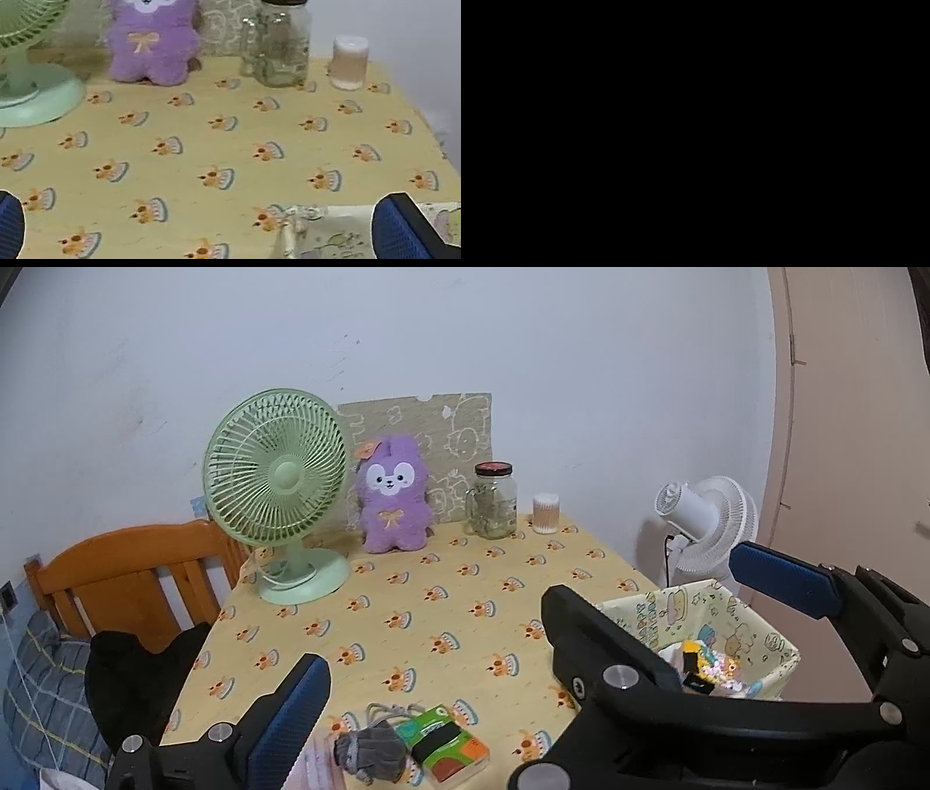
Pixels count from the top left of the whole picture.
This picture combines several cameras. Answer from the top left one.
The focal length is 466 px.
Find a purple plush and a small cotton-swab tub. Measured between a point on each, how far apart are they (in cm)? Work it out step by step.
Purple plush: at (150, 13), depth ≈ 66.3 cm
Small cotton-swab tub: at (349, 60), depth ≈ 66.2 cm
Difference across the image ≈ 30.1 cm
Depth difference = 66.3 − 66.2 = 0.1 cm
Distance = √(difference across the image² + depth difference²) = √(30.1² + 0.1²) = 30.1 cm
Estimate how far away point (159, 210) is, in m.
0.44
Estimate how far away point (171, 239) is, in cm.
40.5
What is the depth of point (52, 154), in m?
0.53
